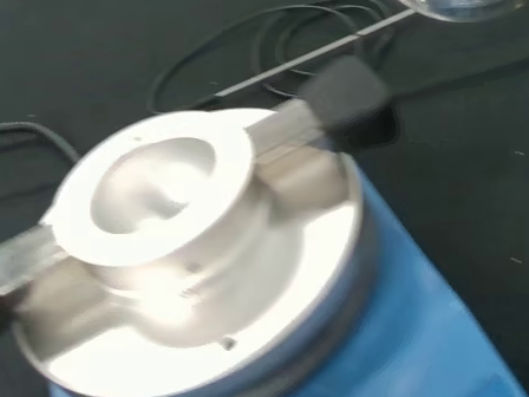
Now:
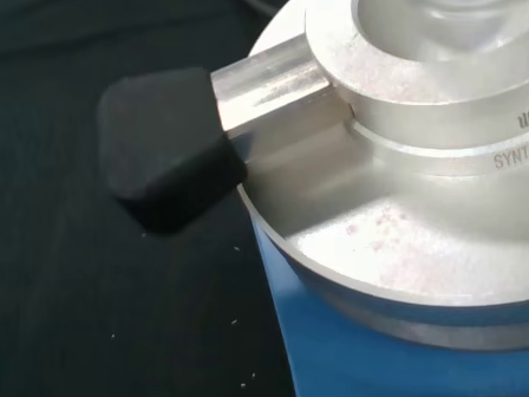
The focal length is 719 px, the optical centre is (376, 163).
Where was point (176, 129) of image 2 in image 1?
out of view
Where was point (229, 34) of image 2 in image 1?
hidden
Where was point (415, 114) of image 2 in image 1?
[118, 270]
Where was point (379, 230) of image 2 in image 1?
[105, 351]
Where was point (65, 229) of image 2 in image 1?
out of view
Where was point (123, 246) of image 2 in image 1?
out of view
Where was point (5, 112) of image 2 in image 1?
out of view
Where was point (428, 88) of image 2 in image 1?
[126, 252]
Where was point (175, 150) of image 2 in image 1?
out of view
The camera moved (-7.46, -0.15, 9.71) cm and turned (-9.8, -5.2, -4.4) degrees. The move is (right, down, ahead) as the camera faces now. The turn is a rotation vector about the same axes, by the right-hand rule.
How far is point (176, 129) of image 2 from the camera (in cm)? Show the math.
In image 1: out of view, so can't triangulate
Estimated depth: about 17.5 cm
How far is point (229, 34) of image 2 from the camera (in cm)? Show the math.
In image 1: hidden, so can't triangulate
Estimated depth: about 38.0 cm
